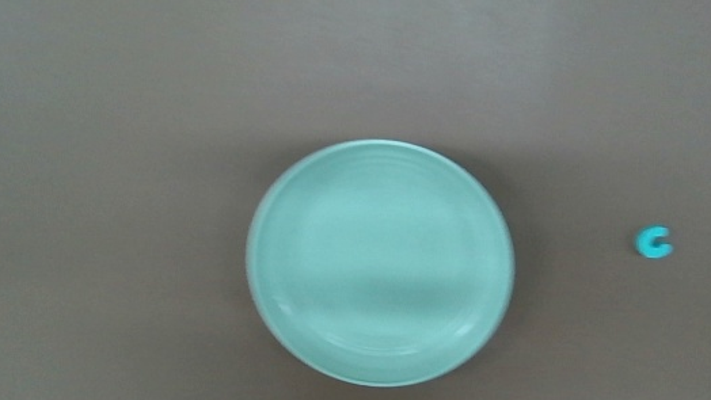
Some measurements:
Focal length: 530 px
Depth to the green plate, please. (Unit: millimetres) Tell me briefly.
The camera is 415mm from the green plate.
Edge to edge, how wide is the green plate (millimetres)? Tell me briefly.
199mm
